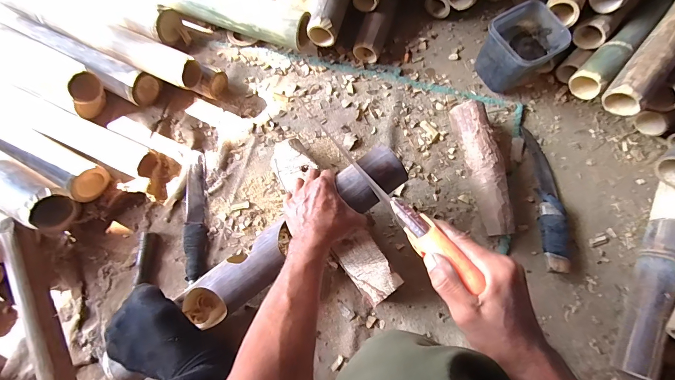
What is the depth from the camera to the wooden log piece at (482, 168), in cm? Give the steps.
Edges: (464, 101), (506, 235)
Real span across the line of sight ≈ 26.3 cm
Span in pixels = √((506 - 464)² + (235 - 101)²) = 140 px
Focal length ≈ 320 px
Distance from the camera = focal length · real span / span in pixels = 320 · 26.3 / 140 = 60.1 cm
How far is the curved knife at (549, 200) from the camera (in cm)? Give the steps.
Edges: (528, 129), (554, 272)
Real span across the line of sight ≈ 27.2 cm
Span in pixels = √((554 - 528)² + (272 - 129)²) = 145 px
Distance from the camera = focal length · real span / span in pixels = 320 · 27.2 / 145 = 60.0 cm
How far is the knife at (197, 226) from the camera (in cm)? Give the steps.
Edges: (196, 158), (195, 281)
Real span across the line of sight ≈ 23.6 cm
Span in pixels = √((196 - 195)² + (281 - 158)²) = 123 px
Distance from the camera = focal length · real span / span in pixels = 320 · 23.6 / 123 = 61.4 cm
